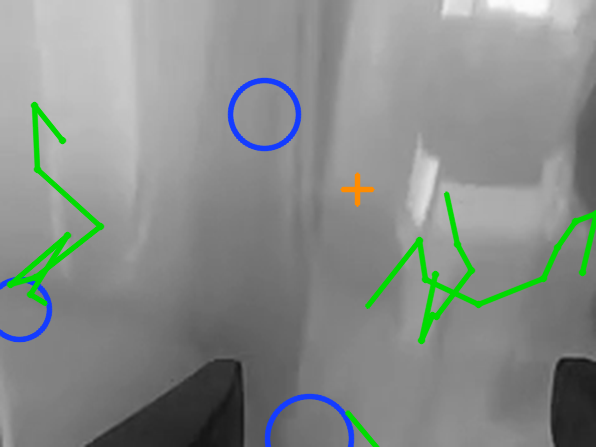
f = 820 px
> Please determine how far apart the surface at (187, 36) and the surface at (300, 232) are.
4.6 centimeters
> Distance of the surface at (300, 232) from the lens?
17.1 centimeters
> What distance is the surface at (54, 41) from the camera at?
17.7 centimeters
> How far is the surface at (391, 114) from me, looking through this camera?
15.5 centimeters
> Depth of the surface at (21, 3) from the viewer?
17.7 centimeters
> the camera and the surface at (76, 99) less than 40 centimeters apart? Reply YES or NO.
YES
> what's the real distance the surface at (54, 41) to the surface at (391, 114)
7.5 centimeters
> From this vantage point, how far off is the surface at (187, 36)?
16.6 centimeters
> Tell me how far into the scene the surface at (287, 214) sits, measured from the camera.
17.1 centimeters
